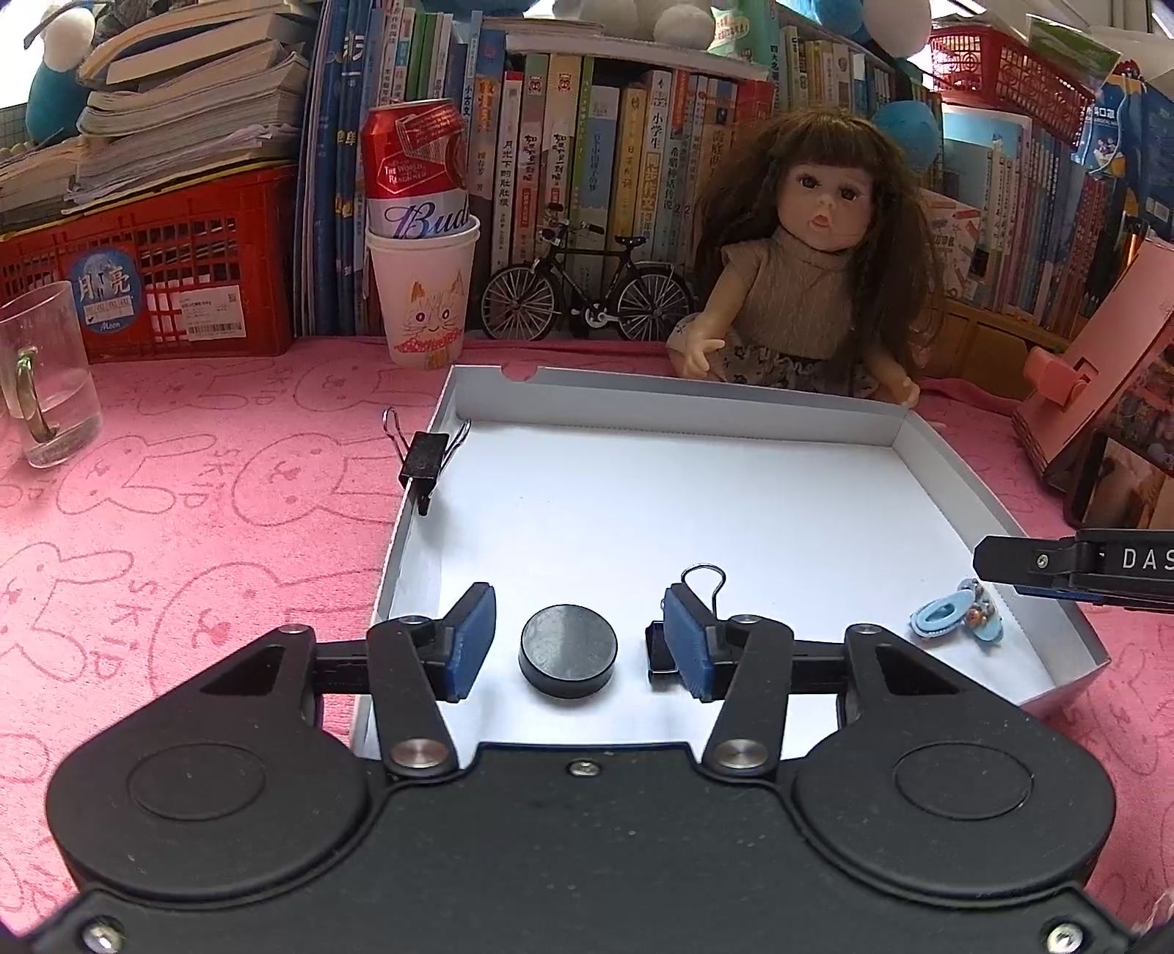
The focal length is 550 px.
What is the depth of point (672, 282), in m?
0.42
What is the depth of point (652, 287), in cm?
41.9
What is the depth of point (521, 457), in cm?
28.3
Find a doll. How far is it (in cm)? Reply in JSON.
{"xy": [817, 266], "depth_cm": 33.3}
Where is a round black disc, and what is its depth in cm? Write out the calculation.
Position in the image: (569, 650)
Edges: (520, 644), (615, 658)
Apparent span = √((615 - 520)² + (658 - 644)²) = 96 px
Real span ≈ 3.2 cm
Depth = focal length · real span / apparent span = 550 · 3.2 / 96 = 18.3 cm
